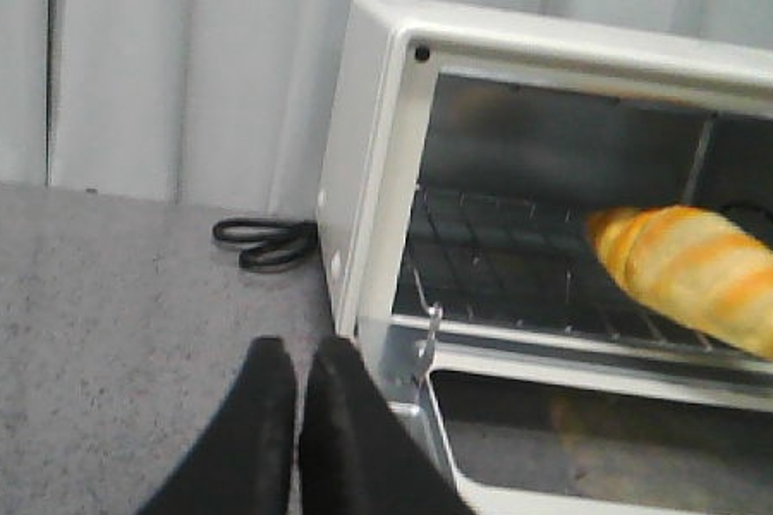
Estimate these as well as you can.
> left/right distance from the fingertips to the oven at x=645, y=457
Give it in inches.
7.0 in to the right
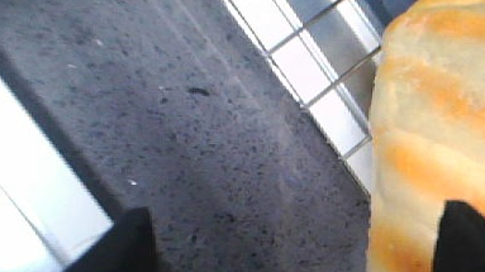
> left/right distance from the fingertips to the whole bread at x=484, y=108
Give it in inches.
2.2 in to the right
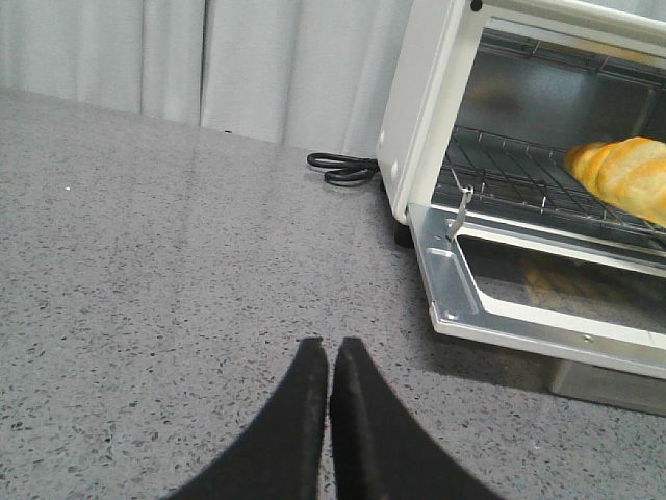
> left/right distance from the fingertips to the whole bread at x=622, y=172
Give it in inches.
8.4 in to the right
